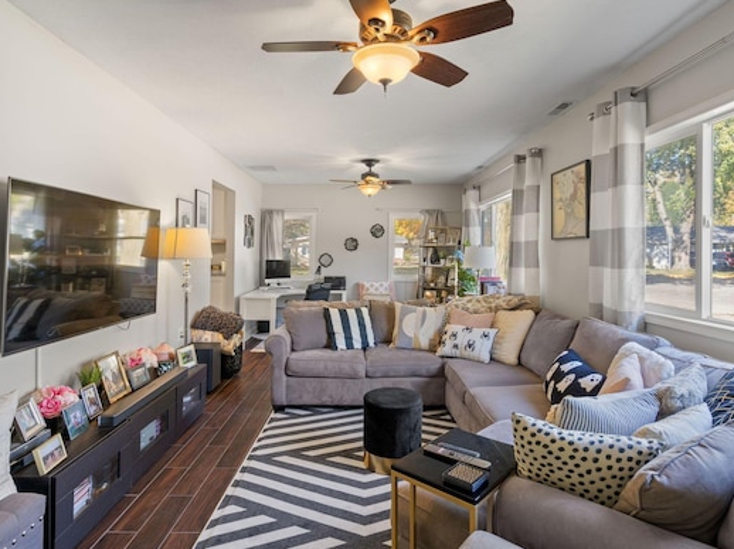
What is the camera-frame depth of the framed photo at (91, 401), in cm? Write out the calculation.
Edges: (86, 385), (96, 418)
True size across the line of sight ≈ 19.0 cm
Apparent size = √((96 − 86)² + (418 − 385)²) = 34 px
Focal length ≈ 390 px
Distance = focal length × true size / apparent size = 390 × 19.0 / 34 = 217.9 cm
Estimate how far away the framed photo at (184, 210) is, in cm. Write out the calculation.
Edges: (184, 198), (184, 227)
True size across the line of sight ≈ 28.6 cm
Apparent size = 227 − 198 = 29 px
Distance = focal length × true size / apparent size = 390 × 28.6 / 29 = 384.6 cm
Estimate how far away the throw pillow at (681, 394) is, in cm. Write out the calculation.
Edges: (657, 399), (707, 379)
True size across the line of sight ≈ 19.0 cm
Apparent size = √((707 − 657)² + (399 − 379)²) = 54 px
Distance = focal length × true size / apparent size = 390 × 19.0 / 54 = 137.2 cm
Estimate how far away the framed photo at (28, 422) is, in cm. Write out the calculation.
Edges: (21, 404), (35, 435)
True size across the line of sight ≈ 15.5 cm
Apparent size = √((35 − 21)² + (435 − 404)²) = 34 px
Distance = focal length × true size / apparent size = 390 × 15.5 / 34 = 177.8 cm
